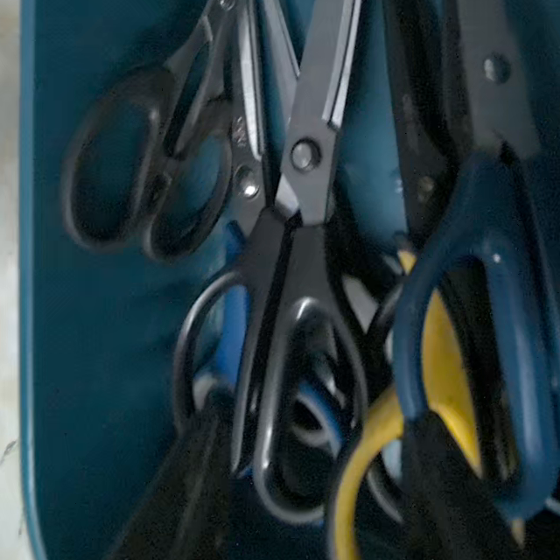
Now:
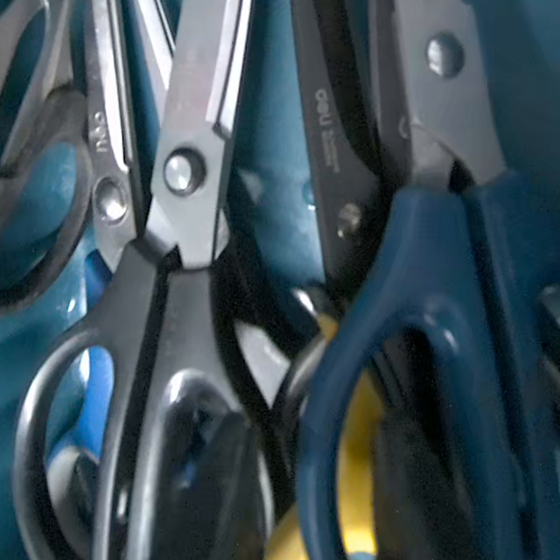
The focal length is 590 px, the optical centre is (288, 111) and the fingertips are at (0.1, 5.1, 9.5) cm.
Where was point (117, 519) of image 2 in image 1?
[250, 414]
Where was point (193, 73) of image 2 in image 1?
[313, 86]
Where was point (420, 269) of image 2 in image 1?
[478, 214]
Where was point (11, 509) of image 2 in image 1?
[162, 419]
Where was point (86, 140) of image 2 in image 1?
[230, 138]
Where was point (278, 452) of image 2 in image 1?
[372, 364]
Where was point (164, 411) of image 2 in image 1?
[287, 328]
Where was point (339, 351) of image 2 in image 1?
[418, 272]
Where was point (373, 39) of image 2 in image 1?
[444, 60]
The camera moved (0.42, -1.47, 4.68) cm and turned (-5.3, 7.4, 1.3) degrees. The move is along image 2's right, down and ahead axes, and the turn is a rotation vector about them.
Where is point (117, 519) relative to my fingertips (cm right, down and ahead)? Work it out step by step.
In image 1: (250, 414)
Lens distortion: small
Corrected for the turn = (250, 414) rotated by (5.3, -7.4, -1.3) degrees = (182, 354)
Shift in y = 354 - 519 = -165 px
Pixels from centre = 354 - 111 = 243 px
Depth = (focal length * move down - pixels from centre * move ahead) / shift = (590 * (-1.47) - 243 * 4.68) / (-165) = (-867.3 - 1137.24) / (-165) = -2004.54 / (-165) = 12.1 cm
Right of the camera ≈ -3.6 cm
Down from the camera ≈ 7.8 cm
Offset = (right, down, depth) - fingertips = (-3.6, 7.8, 12.1) - (0.1, 5.1, 9.5) = (-3.7, 2.7, 2.6) cm
Between the fingers? no
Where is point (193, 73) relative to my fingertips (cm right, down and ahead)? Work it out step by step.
In image 1: (313, 86)
Lens distortion: small
Corrected for the turn = (313, 86) rotated by (5.3, -7.4, -1.3) degrees = (235, 31)
Shift in x = 235 - 193 = 42 px
Pixels from centre = 235 - 288 = -53 px
Depth = (focal length * move right - pixels from centre * move ahead) / shift = (590 * 0.42 - (-53) * 4.68) / 42 = (247.8 - (-248.04)) / 42 = 495.84 / 42 = 11.8 cm
Right of the camera = (x - centre x) * depth / focal length = (193 - 288) * 11.8 / 590 = -1.9 cm
Down from the camera = (y - centre y) * depth / focal length = (73 - 111) * 11.8 / 590 = -0.8 cm
Offset = (right, down, depth) - fingertips = (-1.9, -0.8, 11.8) - (0.1, 5.1, 9.5) = (-2.0, -5.9, 2.3) cm
Between the fingers? no
